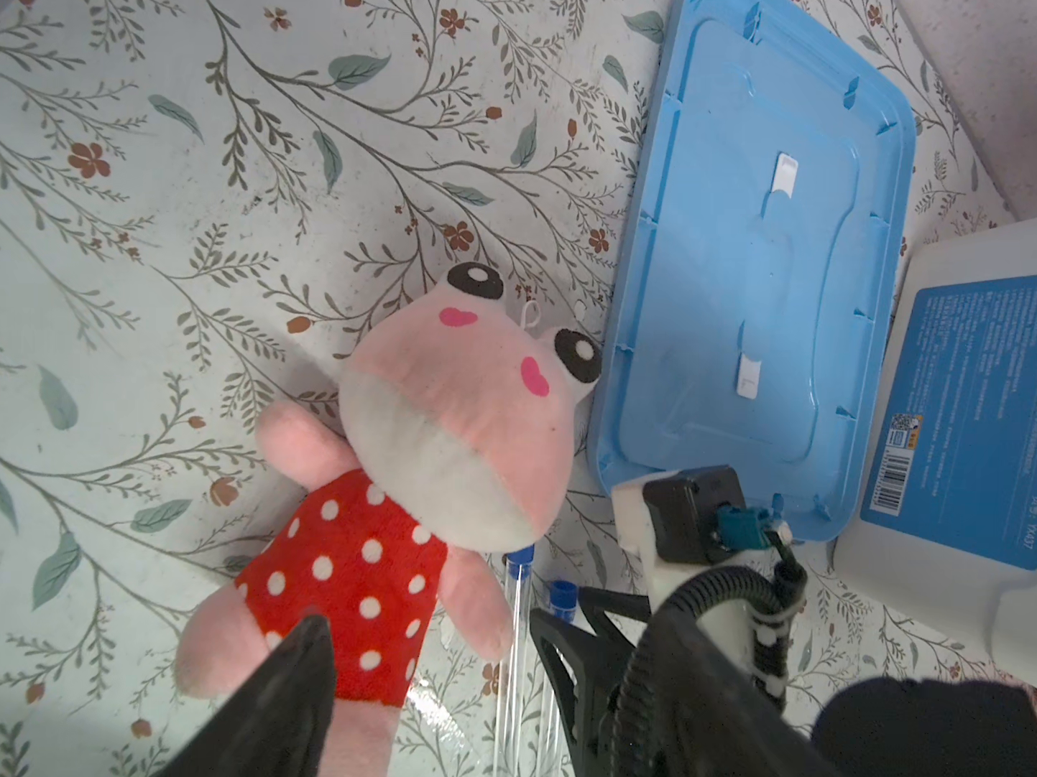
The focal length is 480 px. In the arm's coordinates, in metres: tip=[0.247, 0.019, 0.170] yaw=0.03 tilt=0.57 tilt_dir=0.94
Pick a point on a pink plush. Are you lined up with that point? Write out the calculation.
Pink plush: at (447, 418)
Where the gripper would land: (399, 499)
Gap right in the picture ≈ 0.015 m
Gap up in the picture ≈ 0.031 m
Picture right, in the arm's axes = (cos(yaw), sin(yaw)) = (cos(0.03), sin(0.03)) = (1.000, 0.030)
Picture up, in the arm's axes = (-sin(yaw), cos(yaw)) = (-0.030, 1.000)
Move = gap right × picture right + gap up × picture up = 0.015 × (1.000, 0.030) + 0.031 × (-0.030, 1.000) = (0.014, 0.031) m
Goal = tip + move = (0.247, 0.019) + (0.014, 0.031) = (0.261, 0.050) m
Length of the move = √(0.014² + 0.031²) = 0.034 m
Lined up (within 0.02 m)? 0.034 ≥ 0.02, so no
